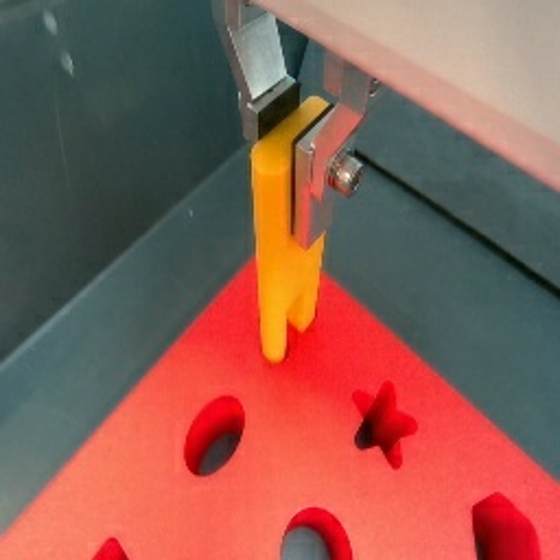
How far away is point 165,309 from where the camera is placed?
27.4 centimetres

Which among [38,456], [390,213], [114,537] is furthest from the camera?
[390,213]

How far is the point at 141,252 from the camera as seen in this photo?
0.298 meters

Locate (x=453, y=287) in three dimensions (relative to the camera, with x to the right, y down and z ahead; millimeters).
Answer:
(160, 5, 301)

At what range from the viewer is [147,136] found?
0.283 meters

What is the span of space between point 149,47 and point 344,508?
0.274 meters

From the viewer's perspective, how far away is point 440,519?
0.171m

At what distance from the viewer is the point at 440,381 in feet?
0.673

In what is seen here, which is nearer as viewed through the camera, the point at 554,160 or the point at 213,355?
the point at 554,160

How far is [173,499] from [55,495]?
0.057 m

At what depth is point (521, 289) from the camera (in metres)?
0.304

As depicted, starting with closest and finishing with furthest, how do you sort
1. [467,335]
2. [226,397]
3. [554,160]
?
[554,160]
[226,397]
[467,335]

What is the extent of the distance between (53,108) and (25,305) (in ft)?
0.352

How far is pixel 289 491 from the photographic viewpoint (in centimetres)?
17.3

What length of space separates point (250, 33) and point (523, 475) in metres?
0.212

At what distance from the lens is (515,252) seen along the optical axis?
1.016 feet

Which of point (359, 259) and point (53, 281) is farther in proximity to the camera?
point (359, 259)

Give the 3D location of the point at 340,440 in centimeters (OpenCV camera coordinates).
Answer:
(3.6, 6.6, 18.6)

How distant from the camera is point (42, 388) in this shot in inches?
9.41

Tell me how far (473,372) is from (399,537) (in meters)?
0.142

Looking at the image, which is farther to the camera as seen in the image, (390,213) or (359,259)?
(390,213)

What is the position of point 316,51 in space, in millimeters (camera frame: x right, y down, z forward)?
(48, -194, 383)
